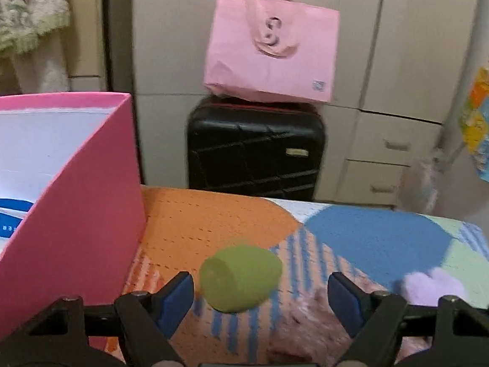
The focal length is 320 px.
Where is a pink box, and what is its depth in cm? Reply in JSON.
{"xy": [86, 214], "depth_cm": 13.5}
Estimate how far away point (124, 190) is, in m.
0.188
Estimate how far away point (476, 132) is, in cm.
64.8
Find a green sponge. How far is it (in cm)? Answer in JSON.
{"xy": [239, 284], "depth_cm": 17.8}
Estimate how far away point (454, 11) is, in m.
0.693
